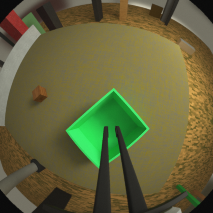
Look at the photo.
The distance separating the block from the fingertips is 338mm.
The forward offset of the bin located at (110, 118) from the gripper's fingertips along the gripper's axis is 147mm.
